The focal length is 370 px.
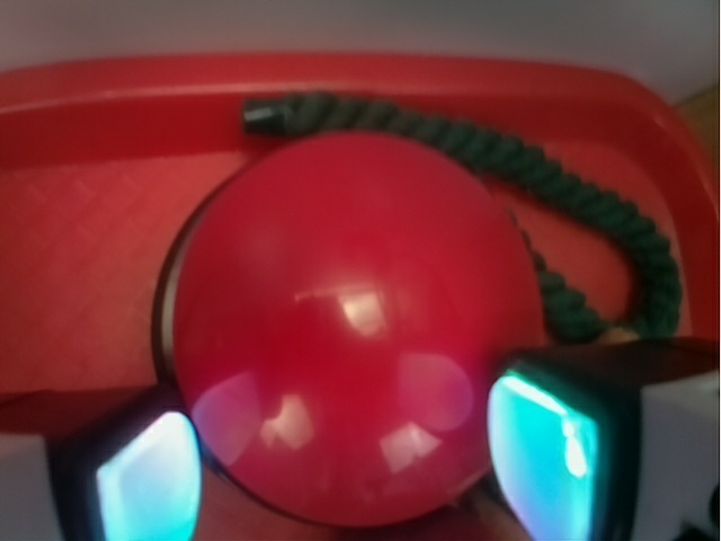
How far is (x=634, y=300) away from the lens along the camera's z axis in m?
0.12

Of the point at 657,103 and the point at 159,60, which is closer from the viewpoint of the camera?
the point at 159,60

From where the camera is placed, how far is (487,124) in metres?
0.11

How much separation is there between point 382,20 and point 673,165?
116mm

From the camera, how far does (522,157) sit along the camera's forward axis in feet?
0.33

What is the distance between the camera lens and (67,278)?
0.274 ft

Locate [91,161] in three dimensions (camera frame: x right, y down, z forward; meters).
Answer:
(-0.061, -0.028, 0.086)

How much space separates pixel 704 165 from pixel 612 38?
0.197ft

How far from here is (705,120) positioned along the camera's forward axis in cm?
11.9

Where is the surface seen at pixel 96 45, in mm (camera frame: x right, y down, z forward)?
(-53, -49, 74)

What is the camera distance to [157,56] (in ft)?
0.26

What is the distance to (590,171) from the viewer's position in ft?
0.39

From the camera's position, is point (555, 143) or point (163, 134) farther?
point (555, 143)

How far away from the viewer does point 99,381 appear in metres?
0.08

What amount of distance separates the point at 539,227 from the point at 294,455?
0.10m

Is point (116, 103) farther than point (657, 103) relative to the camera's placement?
No

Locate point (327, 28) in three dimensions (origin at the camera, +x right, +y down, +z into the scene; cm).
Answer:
(-0.3, -5.7, 8.3)

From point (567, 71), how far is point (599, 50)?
0.038 feet

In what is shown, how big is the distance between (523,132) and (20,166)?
0.14 m

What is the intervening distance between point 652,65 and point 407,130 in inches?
3.76

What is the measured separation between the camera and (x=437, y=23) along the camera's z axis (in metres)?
0.09
